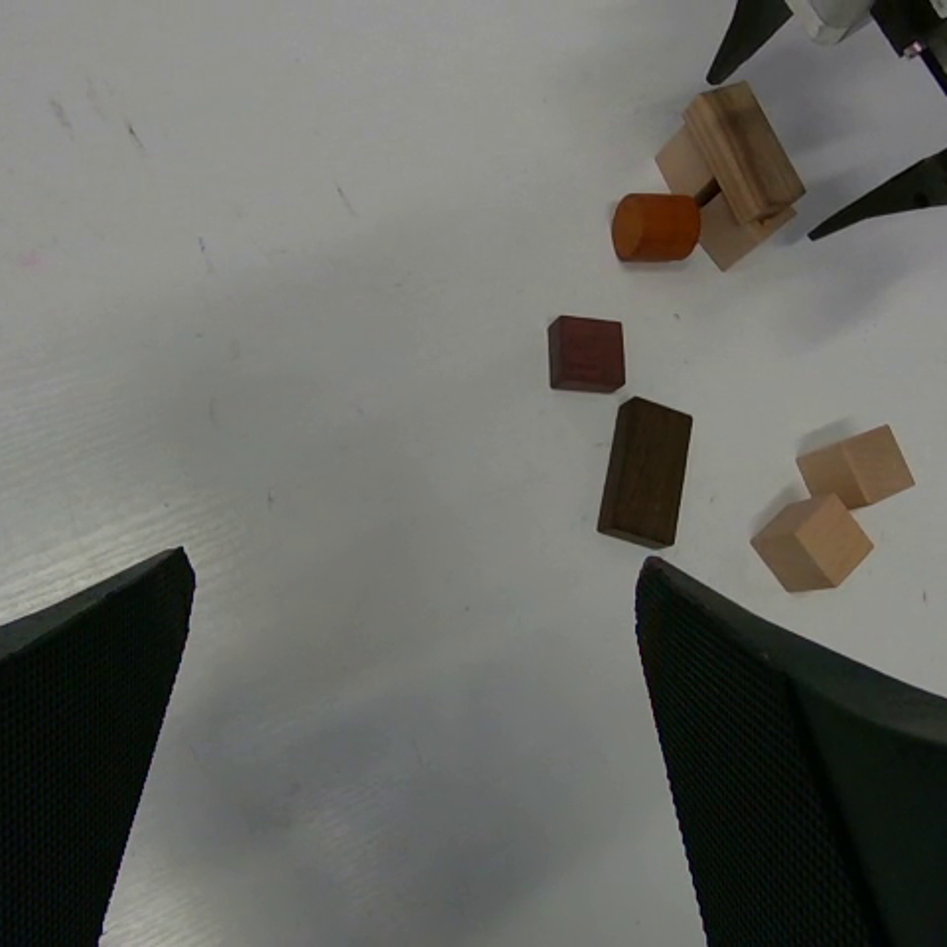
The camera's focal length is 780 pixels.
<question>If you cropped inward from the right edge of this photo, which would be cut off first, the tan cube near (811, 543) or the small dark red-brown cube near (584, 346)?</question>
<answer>the tan cube</answer>
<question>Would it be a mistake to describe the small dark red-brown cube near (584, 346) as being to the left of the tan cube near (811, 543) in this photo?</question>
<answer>no</answer>
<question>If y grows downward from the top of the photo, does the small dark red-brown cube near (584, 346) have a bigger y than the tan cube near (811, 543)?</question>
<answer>no</answer>
